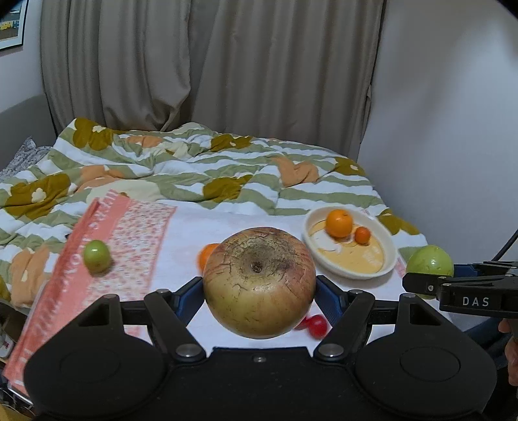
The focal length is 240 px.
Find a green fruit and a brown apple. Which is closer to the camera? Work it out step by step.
Green fruit: at (96, 255), depth ≈ 31.8 cm
Brown apple: at (259, 275), depth ≈ 12.6 cm
Compare the depths: 12.6 < 31.8
Answer: brown apple
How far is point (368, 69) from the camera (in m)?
1.150
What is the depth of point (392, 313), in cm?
9.0
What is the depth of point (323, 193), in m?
0.990
